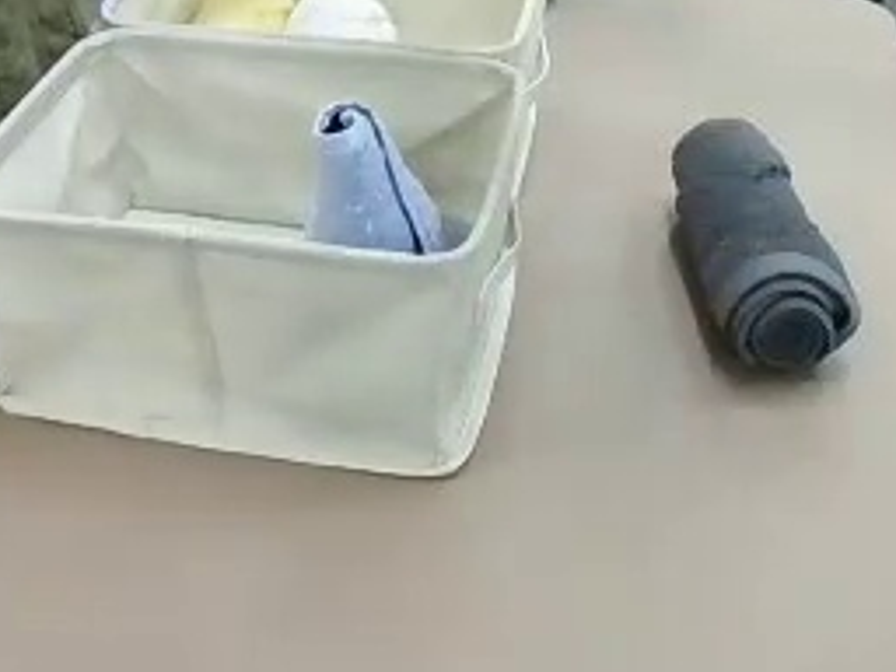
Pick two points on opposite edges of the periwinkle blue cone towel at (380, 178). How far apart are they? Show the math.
True span ≈ 5.4 cm
Endpoints: (373, 247), (385, 136)
Span in pixels = sqrt((385 - 373)^2 + (247 - 136)^2) = 112 px
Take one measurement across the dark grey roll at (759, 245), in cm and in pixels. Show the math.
True span ≈ 8.1 cm
Endpoints: (691, 283), (808, 219)
Span in pixels = sqrt((808 - 691)^2 + (283 - 219)^2) = 133 px
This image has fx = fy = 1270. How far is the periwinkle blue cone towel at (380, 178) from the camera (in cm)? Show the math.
Distance from the camera = focal length * true span / span in pixels = 1270 * 5.4 / 112 = 61.2 cm
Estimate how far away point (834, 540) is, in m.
0.645
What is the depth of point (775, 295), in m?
0.701
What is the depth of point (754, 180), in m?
0.770
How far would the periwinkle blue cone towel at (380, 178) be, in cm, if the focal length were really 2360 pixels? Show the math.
Distance from the camera = focal length * true span / span in pixels = 2360 * 5.4 / 112 = 113.8 cm
